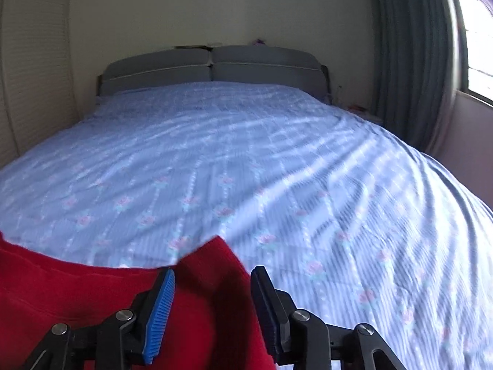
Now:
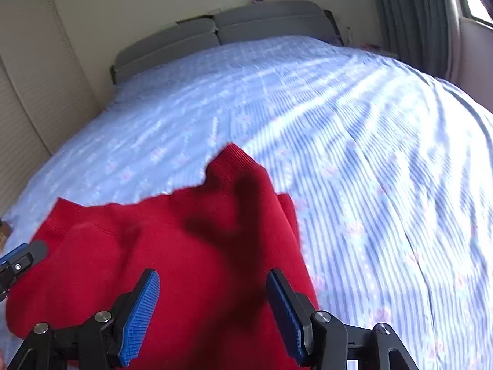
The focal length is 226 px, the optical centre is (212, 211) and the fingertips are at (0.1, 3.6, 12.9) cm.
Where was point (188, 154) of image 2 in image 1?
[157, 213]
